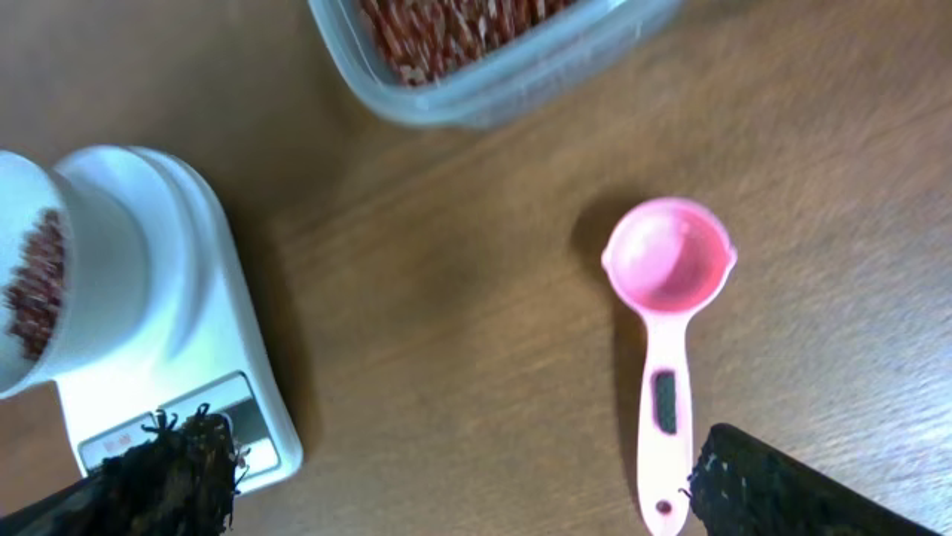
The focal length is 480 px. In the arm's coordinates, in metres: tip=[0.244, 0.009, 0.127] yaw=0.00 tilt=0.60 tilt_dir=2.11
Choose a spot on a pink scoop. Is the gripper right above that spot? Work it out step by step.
Pink scoop: pixel (670, 258)
Spot straight below the gripper: (571, 365)
Offset right in the picture: about 0.044 m
Offset up in the picture: about 0.049 m
Picture right, in the arm's axes = (cos(yaw), sin(yaw)) = (cos(0.00), sin(0.00)) = (1.000, 0.000)
Picture up, in the arm's axes = (-sin(yaw), cos(yaw)) = (0.000, 1.000)
Move = offset right * picture right + offset up * picture up = 0.044 * (1.000, 0.000) + 0.049 * (0.000, 1.000) = (0.044, 0.049) m
Target = tip + move = (0.244, 0.009) + (0.044, 0.049) = (0.288, 0.058) m
Distance to move = sqrt(0.044^2 + 0.049^2) = 0.066 m
Lined up (within 0.02 m)? 0.066 >= 0.02, so no
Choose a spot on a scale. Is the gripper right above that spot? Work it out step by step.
Scale: pixel (189, 359)
Spot straight below the gripper: (571, 365)
Offset right in the picture: about -0.209 m
Offset up in the picture: about -0.004 m
Picture right, in the arm's axes = (cos(yaw), sin(yaw)) = (cos(0.00), sin(0.00)) = (1.000, 0.000)
Picture up, in the arm's axes = (-sin(yaw), cos(yaw)) = (0.000, 1.000)
Move = offset right * picture right + offset up * picture up = -0.209 * (1.000, 0.000) + (-0.004) * (0.000, 1.000) = (-0.209, -0.004) m
Target = tip + move = (0.244, 0.009) + (-0.209, -0.004) = (0.035, 0.005) m
Distance to move = sqrt((-0.209)^2 + (-0.004)^2) = 0.209 m
Lined up (within 0.02 m)? 0.209 >= 0.02, so no
